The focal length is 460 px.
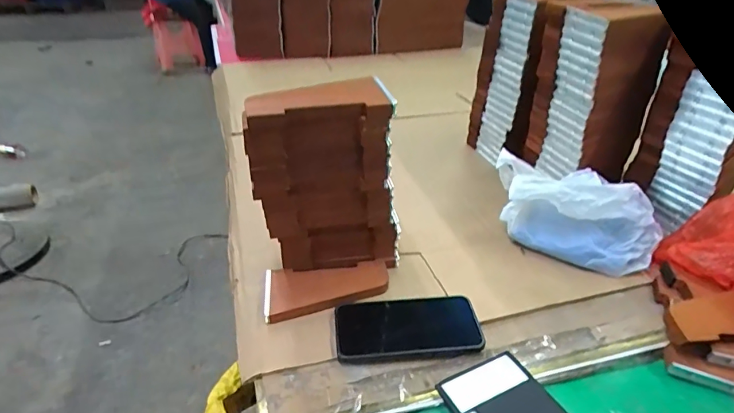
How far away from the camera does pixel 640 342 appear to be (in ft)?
1.74

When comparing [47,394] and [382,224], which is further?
[47,394]

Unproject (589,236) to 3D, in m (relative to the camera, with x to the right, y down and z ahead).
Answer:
(0.304, 0.041, 0.622)

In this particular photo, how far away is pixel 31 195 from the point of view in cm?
196.8

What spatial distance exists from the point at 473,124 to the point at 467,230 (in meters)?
0.30

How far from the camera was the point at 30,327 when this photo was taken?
147.3 cm

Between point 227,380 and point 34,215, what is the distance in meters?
1.63

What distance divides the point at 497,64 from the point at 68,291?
1.59 m

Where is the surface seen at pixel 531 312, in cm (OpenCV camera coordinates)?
(20.1, 13.0, 55.6)

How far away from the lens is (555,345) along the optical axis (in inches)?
20.21

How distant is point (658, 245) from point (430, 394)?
15.54 inches

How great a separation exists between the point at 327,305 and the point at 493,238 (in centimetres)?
29.6

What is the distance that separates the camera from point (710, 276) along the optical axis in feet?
1.85

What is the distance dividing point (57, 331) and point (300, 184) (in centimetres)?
139.9

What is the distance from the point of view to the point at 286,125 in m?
0.44

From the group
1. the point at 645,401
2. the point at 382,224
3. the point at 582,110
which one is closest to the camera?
the point at 645,401

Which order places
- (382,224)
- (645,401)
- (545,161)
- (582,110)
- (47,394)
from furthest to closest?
(47,394) > (545,161) > (582,110) > (382,224) > (645,401)

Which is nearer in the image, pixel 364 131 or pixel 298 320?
pixel 364 131

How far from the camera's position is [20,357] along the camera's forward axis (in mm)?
1340

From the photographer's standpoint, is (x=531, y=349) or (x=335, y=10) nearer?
(x=531, y=349)

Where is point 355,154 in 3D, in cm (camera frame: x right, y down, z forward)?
(-1.3, -5.6, 49.4)

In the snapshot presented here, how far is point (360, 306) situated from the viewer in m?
0.55

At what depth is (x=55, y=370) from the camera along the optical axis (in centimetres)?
130.0
